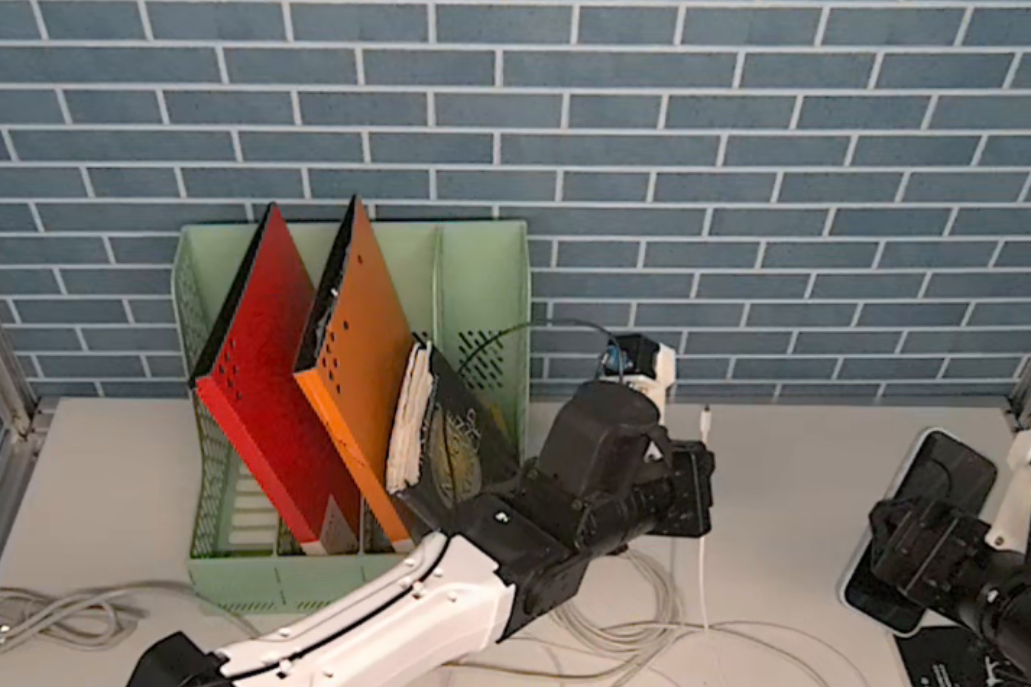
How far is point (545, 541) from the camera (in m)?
0.671
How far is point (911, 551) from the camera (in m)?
0.713
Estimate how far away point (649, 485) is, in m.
0.753
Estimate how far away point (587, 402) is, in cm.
66.8
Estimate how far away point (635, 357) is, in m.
0.755
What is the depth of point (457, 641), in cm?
61.3
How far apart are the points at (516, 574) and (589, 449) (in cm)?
9.0
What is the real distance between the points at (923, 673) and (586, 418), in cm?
52.7
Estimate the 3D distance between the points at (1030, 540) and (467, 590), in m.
0.323
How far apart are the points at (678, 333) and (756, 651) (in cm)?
37.5
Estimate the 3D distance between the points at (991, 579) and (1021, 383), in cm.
69.8
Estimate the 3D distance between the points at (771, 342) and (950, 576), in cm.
55.3
